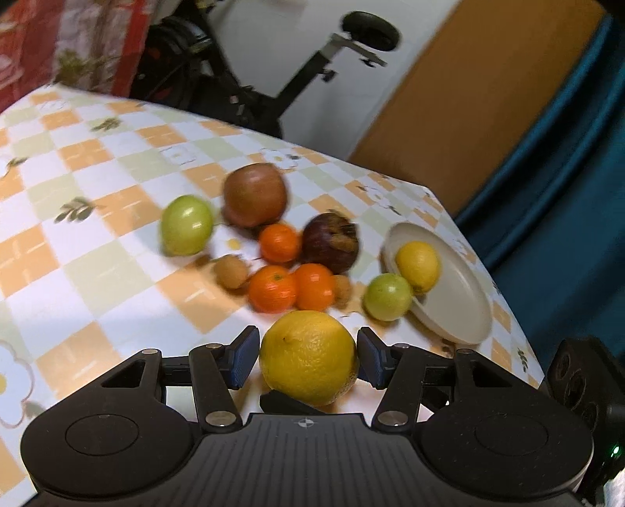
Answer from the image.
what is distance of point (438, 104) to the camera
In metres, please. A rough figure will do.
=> 0.51
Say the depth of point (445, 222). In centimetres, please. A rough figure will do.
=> 55
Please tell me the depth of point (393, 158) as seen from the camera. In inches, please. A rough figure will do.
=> 24
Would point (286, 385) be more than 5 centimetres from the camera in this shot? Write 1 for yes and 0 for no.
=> 1
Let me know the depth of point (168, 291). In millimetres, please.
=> 187
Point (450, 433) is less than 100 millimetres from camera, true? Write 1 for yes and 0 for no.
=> 1
